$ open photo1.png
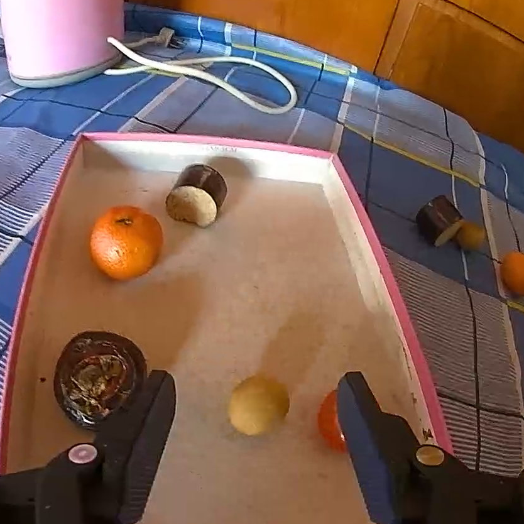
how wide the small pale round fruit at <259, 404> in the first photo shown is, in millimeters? 25 millimetres
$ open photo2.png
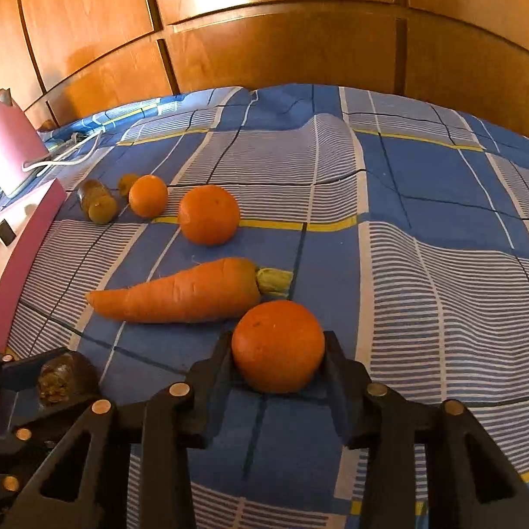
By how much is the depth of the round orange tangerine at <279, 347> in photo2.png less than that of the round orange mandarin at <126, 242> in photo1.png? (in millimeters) 89 millimetres
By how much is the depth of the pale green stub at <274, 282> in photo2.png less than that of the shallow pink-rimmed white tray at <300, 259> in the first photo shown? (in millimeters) 110 millimetres
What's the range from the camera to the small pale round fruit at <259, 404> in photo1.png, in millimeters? 152 millimetres
